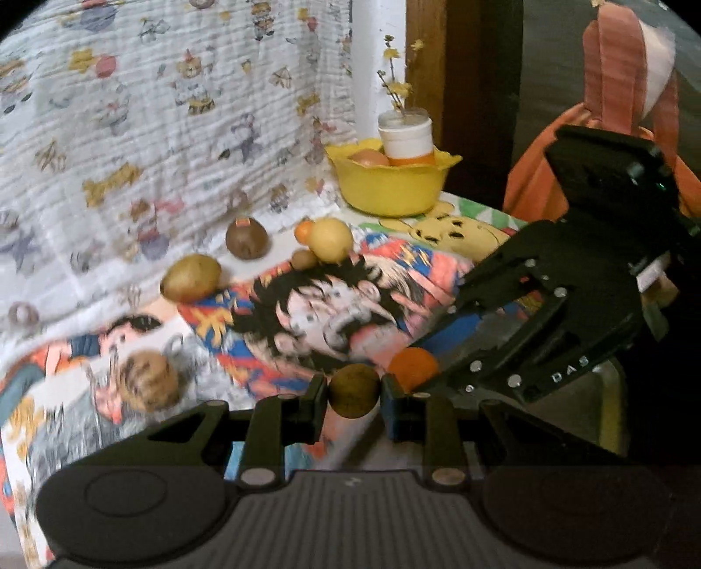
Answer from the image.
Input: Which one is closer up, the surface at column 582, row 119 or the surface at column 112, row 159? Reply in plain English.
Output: The surface at column 112, row 159 is nearer the lens.
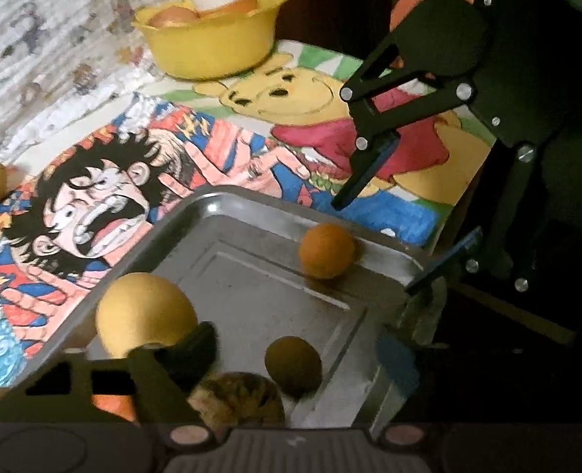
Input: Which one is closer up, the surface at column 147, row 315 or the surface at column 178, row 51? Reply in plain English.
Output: The surface at column 147, row 315 is nearer the lens.
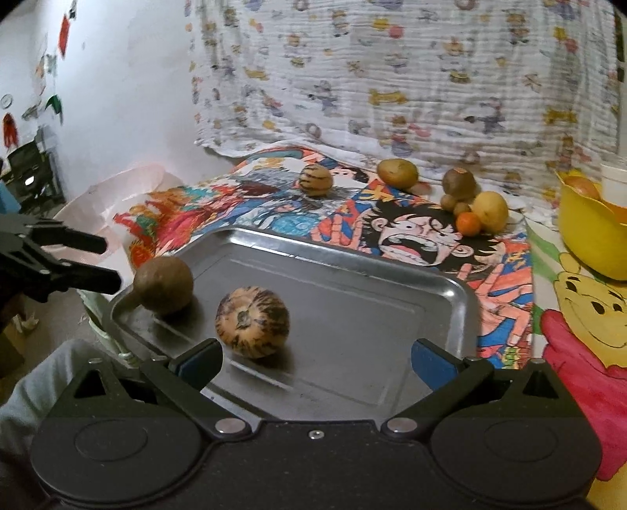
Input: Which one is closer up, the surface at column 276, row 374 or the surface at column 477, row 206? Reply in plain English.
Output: The surface at column 276, row 374 is nearer the lens.
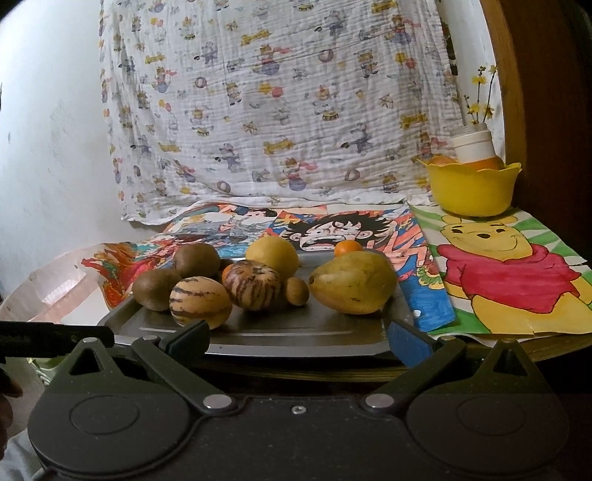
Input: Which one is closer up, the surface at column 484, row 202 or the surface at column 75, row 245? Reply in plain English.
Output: The surface at column 484, row 202 is nearer the lens.
